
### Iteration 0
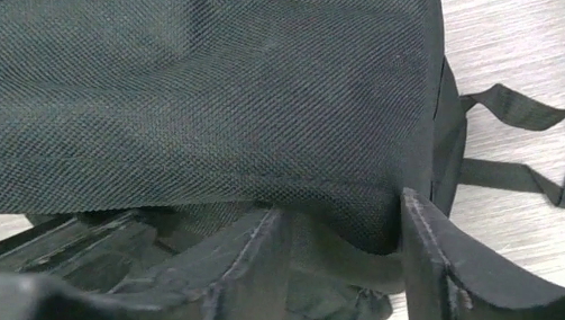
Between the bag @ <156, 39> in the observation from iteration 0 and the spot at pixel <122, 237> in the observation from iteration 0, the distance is 6 centimetres.
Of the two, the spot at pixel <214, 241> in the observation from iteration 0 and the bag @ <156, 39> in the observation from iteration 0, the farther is the bag @ <156, 39> in the observation from iteration 0.

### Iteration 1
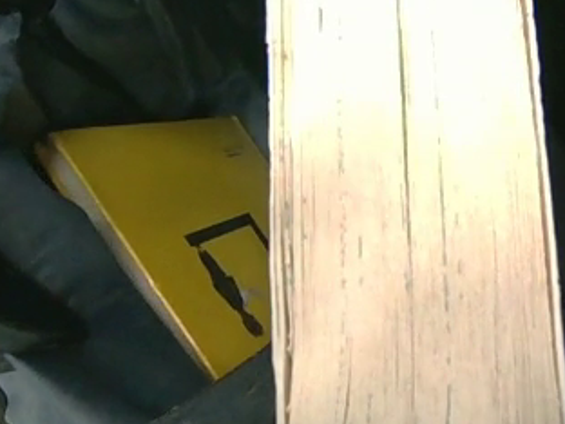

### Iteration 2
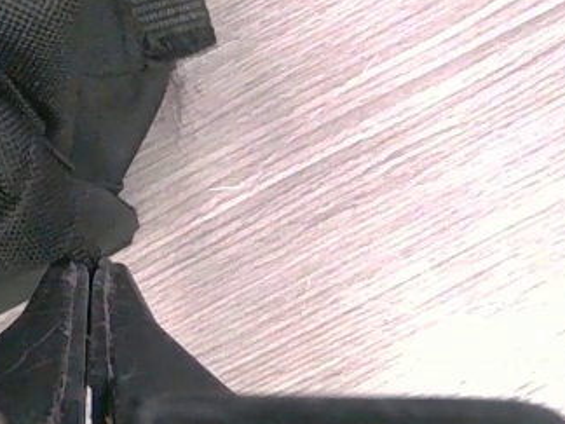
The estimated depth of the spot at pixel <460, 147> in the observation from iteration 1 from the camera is 9 centimetres.
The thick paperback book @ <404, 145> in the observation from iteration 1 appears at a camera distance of 9 centimetres.

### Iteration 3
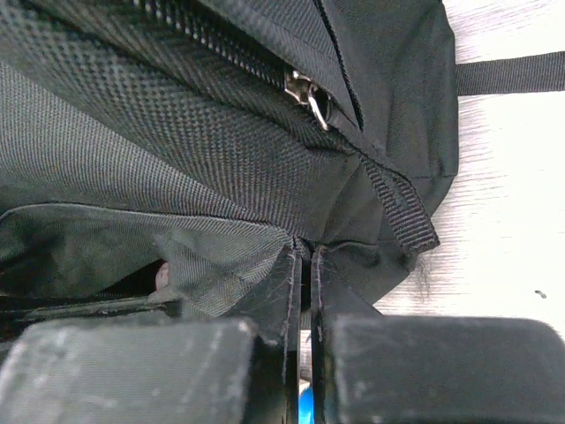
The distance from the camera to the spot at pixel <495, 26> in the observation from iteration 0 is 46 centimetres.
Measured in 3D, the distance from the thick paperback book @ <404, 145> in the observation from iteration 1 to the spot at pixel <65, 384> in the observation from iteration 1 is 19 centimetres.
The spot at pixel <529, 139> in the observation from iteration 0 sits 42 centimetres from the camera.
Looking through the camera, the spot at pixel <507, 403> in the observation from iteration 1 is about 8 centimetres away.
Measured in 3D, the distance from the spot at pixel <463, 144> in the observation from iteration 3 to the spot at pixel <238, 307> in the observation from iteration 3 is 22 centimetres.
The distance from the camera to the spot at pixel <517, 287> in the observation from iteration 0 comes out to 7 centimetres.
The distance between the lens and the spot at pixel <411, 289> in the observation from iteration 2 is 28 centimetres.
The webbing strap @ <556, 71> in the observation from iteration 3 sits 22 centimetres from the camera.
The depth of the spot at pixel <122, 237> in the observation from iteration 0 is 15 centimetres.
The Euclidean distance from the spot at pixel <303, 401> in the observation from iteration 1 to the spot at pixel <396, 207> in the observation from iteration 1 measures 2 centimetres.
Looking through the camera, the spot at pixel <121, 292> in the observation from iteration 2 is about 12 centimetres away.
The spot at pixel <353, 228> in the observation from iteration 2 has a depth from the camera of 28 centimetres.
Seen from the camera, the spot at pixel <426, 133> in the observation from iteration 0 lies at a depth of 15 centimetres.
